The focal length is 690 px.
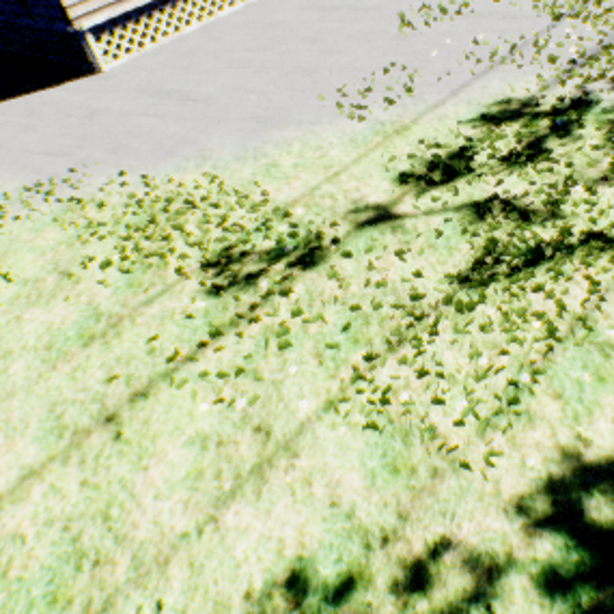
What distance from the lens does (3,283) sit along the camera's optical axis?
8704 mm

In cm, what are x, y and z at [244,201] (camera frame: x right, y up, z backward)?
(-70, 127, -821)

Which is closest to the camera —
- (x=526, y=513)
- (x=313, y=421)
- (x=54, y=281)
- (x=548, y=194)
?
(x=526, y=513)

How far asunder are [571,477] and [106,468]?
3.39 meters

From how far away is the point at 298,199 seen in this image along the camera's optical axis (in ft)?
25.9

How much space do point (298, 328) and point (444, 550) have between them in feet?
8.09

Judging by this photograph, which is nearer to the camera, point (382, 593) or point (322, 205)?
point (382, 593)

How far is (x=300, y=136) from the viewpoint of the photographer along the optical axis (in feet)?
30.2

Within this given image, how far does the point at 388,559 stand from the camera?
430 centimetres

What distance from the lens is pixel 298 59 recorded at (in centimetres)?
1179

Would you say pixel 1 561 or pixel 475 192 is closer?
pixel 1 561

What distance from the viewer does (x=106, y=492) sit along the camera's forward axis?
5580mm

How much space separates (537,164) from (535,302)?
2.10 metres

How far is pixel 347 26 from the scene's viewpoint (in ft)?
40.7

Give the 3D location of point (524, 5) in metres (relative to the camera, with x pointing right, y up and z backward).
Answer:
(3.59, 5.02, -10.44)

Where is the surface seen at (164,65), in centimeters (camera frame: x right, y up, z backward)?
(-283, 490, -1397)

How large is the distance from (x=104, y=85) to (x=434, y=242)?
1008 cm

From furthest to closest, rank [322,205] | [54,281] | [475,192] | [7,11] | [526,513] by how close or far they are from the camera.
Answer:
[7,11] → [54,281] → [322,205] → [475,192] → [526,513]

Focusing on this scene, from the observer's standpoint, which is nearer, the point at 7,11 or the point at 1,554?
the point at 1,554

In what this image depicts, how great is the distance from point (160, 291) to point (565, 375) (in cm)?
424

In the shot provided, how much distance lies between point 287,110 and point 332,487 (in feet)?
21.8

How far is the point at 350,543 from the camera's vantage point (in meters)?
4.48

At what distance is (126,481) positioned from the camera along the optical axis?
5.58 metres
